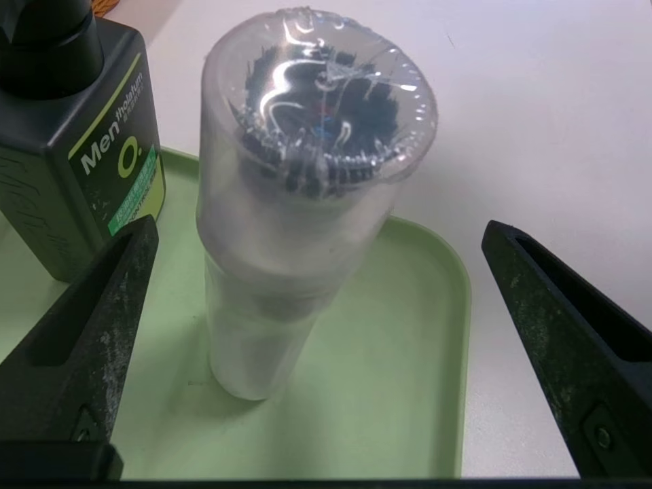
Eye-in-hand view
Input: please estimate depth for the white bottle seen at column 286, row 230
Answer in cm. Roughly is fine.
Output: 7
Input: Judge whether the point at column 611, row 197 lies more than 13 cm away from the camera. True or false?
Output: true
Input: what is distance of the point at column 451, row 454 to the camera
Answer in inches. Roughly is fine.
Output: 7
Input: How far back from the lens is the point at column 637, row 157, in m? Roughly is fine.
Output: 0.32
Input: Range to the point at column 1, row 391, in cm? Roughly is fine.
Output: 6
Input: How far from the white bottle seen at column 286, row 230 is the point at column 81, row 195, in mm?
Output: 92
